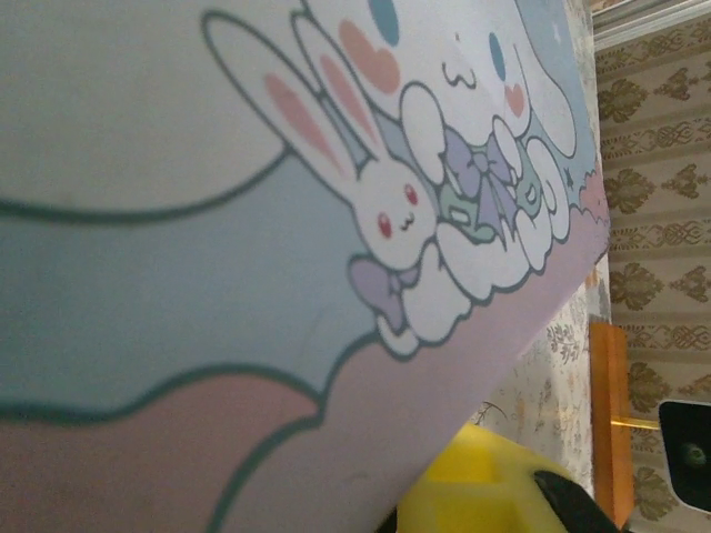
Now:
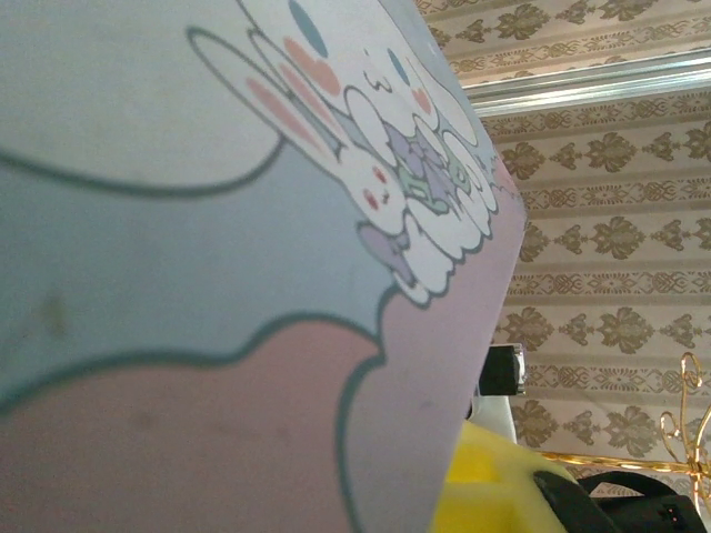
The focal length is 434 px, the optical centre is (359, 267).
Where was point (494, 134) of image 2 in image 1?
[694, 43]
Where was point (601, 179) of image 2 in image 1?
out of view
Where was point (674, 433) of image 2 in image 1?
out of view
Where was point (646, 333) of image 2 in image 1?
out of view
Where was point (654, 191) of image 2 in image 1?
out of view
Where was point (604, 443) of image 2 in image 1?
out of view
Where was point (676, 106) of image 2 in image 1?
out of view
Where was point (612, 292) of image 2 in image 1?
out of view
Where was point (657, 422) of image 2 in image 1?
out of view
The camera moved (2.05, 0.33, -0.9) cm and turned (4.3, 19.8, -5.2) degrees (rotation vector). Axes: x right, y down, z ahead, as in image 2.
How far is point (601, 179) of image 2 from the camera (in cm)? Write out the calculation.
Same point in image 1: out of view, so can't triangulate
Depth by eye: about 68.0 cm
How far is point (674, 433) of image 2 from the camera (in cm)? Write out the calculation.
Same point in image 1: out of view, so can't triangulate
Depth by eye: about 56.5 cm
